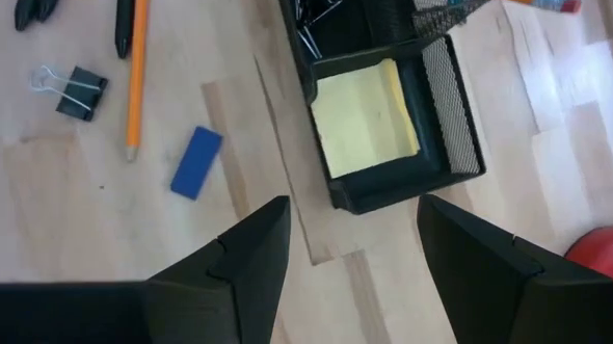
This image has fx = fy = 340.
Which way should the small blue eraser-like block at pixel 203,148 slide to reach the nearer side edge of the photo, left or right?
Left.
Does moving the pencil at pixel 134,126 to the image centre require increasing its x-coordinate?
Yes.
